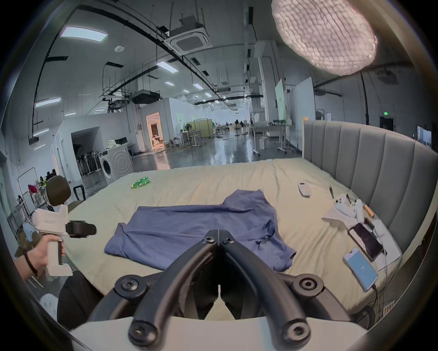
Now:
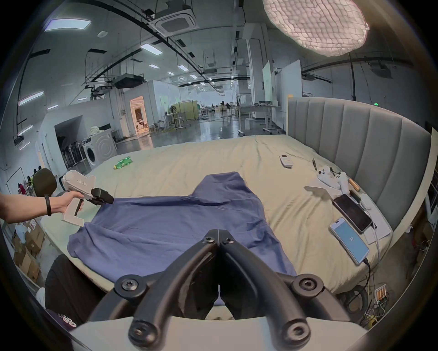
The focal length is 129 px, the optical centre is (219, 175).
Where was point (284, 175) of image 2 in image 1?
[302, 204]
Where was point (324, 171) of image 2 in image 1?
[341, 199]
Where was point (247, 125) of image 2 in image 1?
[262, 144]
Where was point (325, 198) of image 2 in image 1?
[342, 228]
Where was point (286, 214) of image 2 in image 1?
[305, 247]
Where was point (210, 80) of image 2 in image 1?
[224, 98]
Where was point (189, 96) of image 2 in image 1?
[204, 114]
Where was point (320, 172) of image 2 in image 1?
[337, 201]
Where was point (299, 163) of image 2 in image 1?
[317, 191]
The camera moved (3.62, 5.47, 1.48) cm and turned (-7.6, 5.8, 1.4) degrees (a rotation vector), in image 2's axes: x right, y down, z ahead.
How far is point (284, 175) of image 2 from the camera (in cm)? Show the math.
In image 1: (302, 204)
Lens distortion: too large to triangulate
Depth ≈ 50.7 cm
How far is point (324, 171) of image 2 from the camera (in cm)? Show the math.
In image 1: (341, 199)
Lens distortion: too large to triangulate
Depth ≈ 43.5 cm
